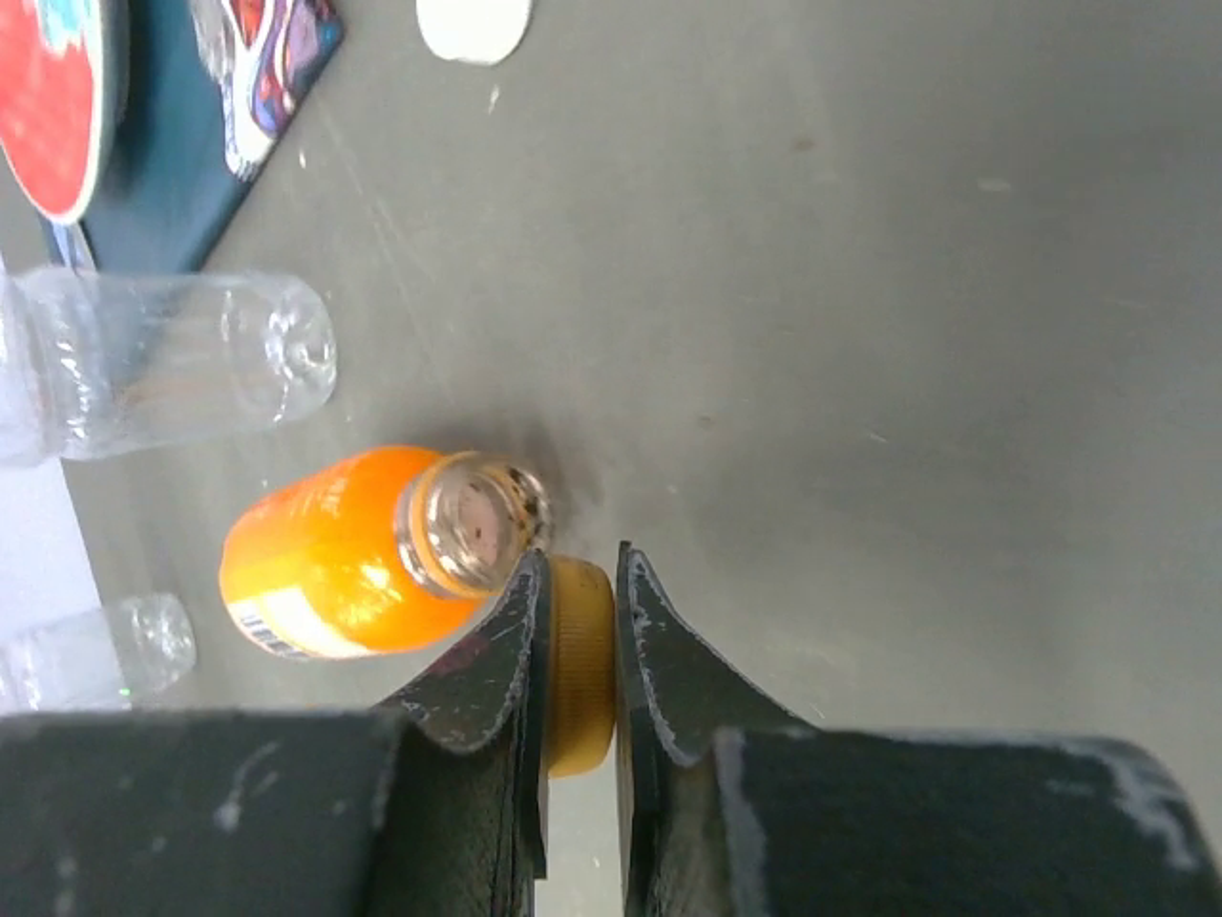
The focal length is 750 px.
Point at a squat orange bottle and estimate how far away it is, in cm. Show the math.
Pixel: (375, 554)
Endpoints: (345, 461), (428, 643)
Size in pixels = sqrt((428 - 345)^2 + (643 - 461)^2) = 200 px
Real size ≈ 5.8 cm
Depth = focal length * real size / size in pixels = 750 * 5.8 / 200 = 21.8 cm
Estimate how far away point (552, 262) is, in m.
0.208
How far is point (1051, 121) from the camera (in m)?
0.125
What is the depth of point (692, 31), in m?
0.166
